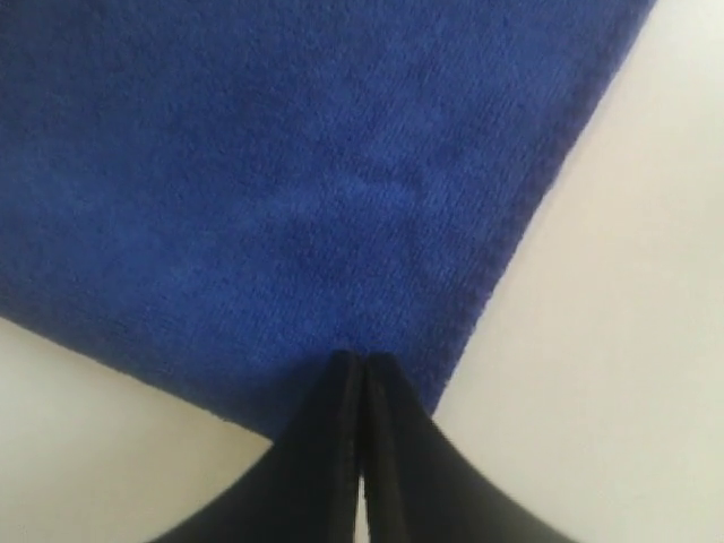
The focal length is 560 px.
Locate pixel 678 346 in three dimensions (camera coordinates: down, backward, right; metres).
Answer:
(0.025, -0.143, 0.081)

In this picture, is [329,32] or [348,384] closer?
[348,384]

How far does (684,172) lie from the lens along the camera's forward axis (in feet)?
0.46

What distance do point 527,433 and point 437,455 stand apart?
0.07m

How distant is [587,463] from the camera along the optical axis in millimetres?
144

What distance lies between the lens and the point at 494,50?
128mm

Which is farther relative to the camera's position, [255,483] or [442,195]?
[442,195]

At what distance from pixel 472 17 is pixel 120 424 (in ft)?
0.41

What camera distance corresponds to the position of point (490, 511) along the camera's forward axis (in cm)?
6.5

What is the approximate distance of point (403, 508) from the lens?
65 millimetres

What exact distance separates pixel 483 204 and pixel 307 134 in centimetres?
4.3

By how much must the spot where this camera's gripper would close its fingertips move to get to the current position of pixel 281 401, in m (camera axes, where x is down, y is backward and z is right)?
(0.002, -0.005, -0.017)

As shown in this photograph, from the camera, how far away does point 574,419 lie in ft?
0.47

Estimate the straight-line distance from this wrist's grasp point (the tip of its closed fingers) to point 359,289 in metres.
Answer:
0.02

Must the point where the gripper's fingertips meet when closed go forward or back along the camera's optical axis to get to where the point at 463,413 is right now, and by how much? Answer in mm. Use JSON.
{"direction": "forward", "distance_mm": 21}

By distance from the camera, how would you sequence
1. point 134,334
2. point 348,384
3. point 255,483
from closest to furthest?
point 255,483 < point 348,384 < point 134,334

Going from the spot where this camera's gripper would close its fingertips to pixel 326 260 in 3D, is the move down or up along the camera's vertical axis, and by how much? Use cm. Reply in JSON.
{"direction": "up", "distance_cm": 2.9}

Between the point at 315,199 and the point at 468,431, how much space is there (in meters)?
0.07

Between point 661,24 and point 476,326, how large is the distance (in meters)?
0.09

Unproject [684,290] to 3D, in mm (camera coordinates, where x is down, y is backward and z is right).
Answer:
(11, -142, 82)

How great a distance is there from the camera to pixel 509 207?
0.13 meters

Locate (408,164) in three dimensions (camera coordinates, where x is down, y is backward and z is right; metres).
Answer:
(-0.019, -0.127, 0.011)

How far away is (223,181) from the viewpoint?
0.13m

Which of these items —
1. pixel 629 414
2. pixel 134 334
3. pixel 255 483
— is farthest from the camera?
pixel 629 414

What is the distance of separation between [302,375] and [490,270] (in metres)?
0.05

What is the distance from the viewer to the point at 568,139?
0.425 ft
